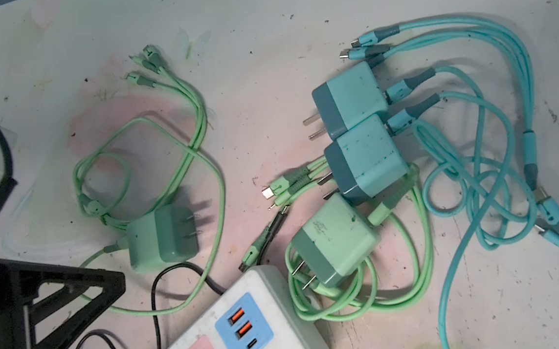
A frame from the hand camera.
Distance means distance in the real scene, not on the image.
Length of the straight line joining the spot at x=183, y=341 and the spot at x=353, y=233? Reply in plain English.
Somewhere around 0.146 metres.
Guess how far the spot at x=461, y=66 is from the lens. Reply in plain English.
It's 0.222 metres away.
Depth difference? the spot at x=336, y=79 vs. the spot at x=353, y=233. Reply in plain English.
My estimate is 0.037 metres.
